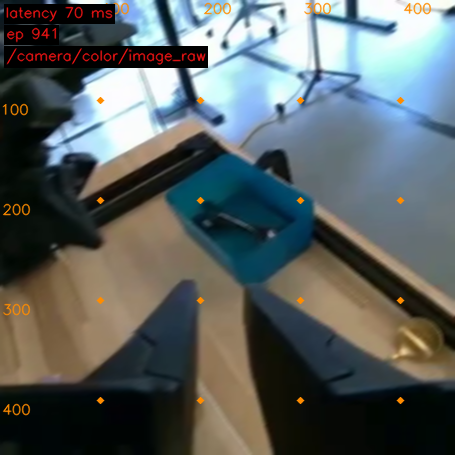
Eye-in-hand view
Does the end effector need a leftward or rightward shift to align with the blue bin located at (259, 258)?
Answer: right
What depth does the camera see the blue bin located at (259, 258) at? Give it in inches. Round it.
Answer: around 19 in
